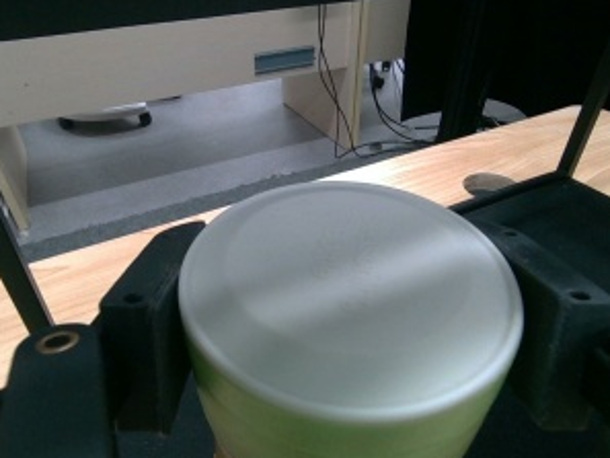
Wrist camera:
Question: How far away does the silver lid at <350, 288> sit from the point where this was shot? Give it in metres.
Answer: 0.074 m

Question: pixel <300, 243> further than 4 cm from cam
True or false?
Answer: True

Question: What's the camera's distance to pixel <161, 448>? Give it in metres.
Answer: 0.205 m

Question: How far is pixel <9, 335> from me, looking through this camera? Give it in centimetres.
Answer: 26.2 cm

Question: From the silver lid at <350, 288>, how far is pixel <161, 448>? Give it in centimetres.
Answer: 17.7 cm

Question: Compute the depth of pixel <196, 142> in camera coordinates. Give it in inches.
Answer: 76.8 in

